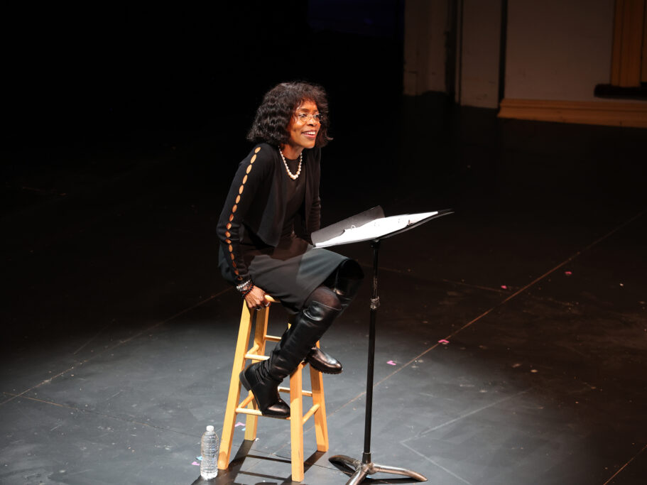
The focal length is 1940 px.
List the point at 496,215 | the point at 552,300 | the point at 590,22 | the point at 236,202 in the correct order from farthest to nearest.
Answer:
1. the point at 590,22
2. the point at 496,215
3. the point at 552,300
4. the point at 236,202

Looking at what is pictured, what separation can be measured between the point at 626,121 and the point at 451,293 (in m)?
7.94

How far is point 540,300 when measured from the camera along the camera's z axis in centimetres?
1053

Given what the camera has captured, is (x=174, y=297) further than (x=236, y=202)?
Yes

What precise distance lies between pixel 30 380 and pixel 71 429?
35.7 inches

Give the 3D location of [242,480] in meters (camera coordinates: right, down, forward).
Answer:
(-0.30, 0.88, 7.21)

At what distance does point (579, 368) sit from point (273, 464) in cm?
210

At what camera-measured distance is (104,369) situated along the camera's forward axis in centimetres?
900

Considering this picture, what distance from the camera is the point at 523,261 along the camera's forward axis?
459 inches

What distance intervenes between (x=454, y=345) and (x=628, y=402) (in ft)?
4.38

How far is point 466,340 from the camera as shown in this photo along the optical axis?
378 inches

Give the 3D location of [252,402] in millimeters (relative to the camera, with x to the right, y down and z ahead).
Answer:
(-286, 646, 7823)

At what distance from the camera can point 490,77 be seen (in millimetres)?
19630

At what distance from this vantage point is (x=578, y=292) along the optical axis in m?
10.7

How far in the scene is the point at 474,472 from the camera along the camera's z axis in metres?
7.30

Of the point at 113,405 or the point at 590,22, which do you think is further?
the point at 590,22

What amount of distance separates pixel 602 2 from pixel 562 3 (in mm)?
455

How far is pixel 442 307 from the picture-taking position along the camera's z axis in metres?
10.4

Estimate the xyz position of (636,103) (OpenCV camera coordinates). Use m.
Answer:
(2.93, -1.30, 18.16)

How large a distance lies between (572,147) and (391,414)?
8966 millimetres

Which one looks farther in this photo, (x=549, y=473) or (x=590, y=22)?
(x=590, y=22)

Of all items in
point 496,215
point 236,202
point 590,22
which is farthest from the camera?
point 590,22

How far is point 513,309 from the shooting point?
406 inches
